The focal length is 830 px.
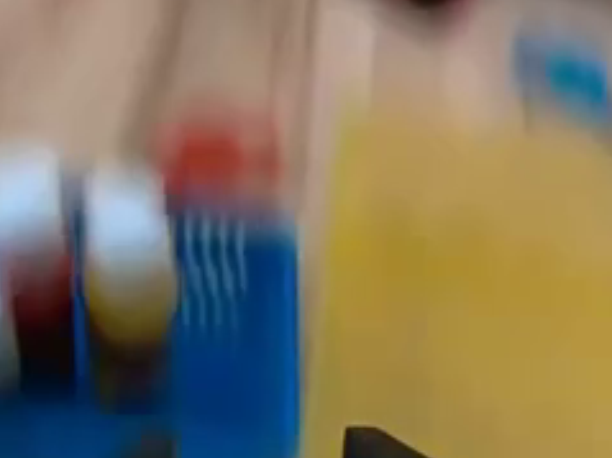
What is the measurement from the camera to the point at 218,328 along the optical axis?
0.360 metres

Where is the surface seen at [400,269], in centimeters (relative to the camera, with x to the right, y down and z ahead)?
(4.4, 2.1, 40.9)

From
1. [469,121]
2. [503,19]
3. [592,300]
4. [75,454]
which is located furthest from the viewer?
[503,19]

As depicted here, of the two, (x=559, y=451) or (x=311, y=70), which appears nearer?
(x=559, y=451)

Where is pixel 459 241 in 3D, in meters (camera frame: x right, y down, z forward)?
(0.074, 0.008, 0.429)

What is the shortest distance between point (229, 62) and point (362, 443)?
421 millimetres

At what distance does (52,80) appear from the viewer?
459mm

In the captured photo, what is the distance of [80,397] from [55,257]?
7.6 cm

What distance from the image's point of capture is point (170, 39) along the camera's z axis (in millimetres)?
503

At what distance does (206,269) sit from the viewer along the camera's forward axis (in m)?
0.345

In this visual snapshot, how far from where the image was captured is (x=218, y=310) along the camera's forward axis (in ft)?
1.176

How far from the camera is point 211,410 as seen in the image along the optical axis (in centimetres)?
33.2

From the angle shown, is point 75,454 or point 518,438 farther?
point 518,438

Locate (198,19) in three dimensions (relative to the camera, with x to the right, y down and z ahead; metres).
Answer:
(-0.068, -0.128, 0.523)

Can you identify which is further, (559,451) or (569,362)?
(569,362)

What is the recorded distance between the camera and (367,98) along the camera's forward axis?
1.640 feet

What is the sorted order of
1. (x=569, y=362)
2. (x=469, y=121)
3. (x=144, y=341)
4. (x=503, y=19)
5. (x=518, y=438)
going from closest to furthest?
(x=144, y=341) < (x=518, y=438) < (x=569, y=362) < (x=469, y=121) < (x=503, y=19)

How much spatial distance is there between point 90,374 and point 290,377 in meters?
0.088

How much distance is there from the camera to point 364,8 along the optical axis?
56.5 centimetres

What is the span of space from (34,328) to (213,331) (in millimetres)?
88

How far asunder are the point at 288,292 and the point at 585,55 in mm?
341

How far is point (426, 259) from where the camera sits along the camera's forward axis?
0.416 metres
